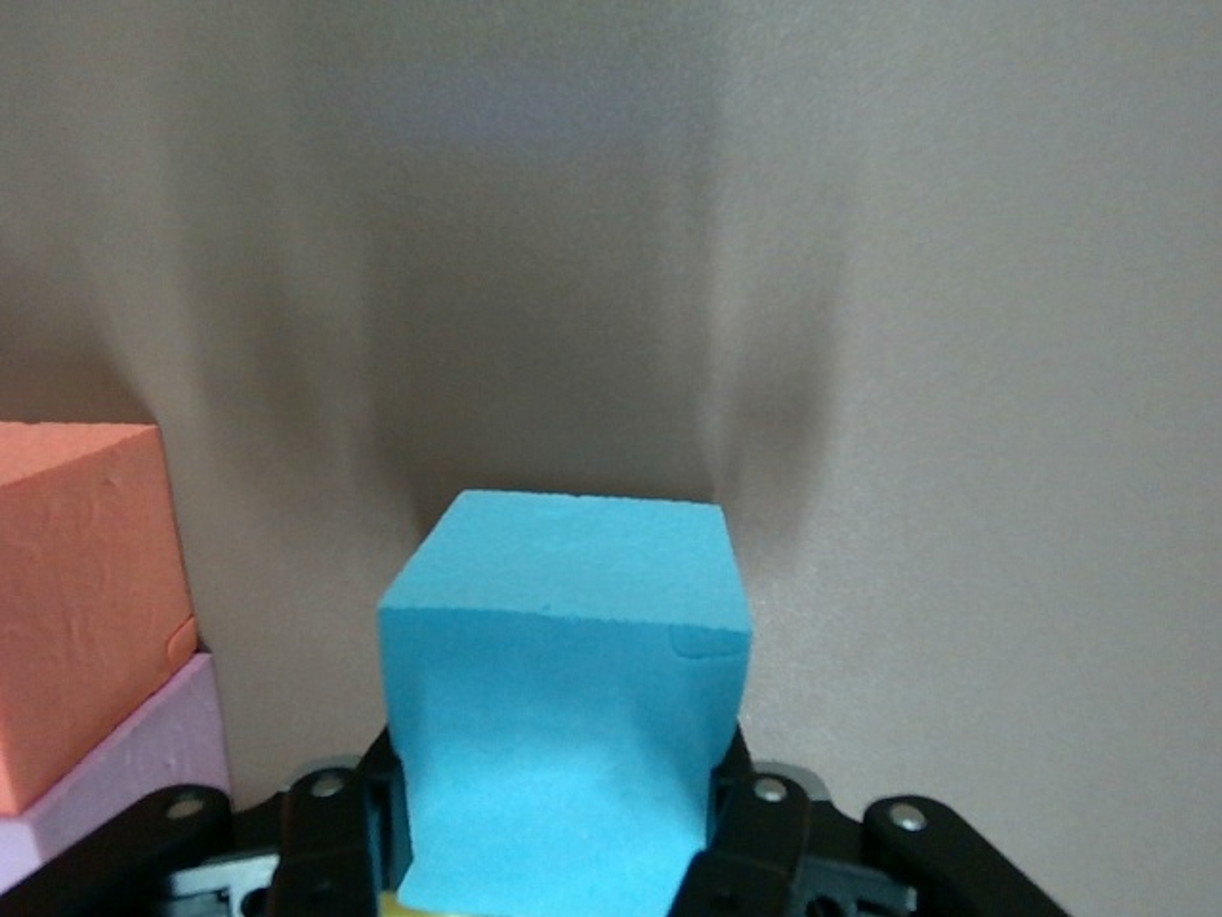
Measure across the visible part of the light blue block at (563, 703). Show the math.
Real size ≈ 5.6 cm
Edge pixels: (388, 703), (737, 703)
Size in pixels = 737 - 388 = 349 px
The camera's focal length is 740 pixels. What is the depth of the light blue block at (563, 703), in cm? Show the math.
Depth = focal length * real size / size in pixels = 740 * 5.6 / 349 = 11.9 cm
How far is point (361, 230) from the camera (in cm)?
16.2
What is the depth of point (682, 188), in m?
0.15
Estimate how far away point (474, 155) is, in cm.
15.6
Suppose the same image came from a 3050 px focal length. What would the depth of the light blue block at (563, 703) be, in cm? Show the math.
Depth = focal length * real size / size in pixels = 3050 * 5.6 / 349 = 48.9 cm
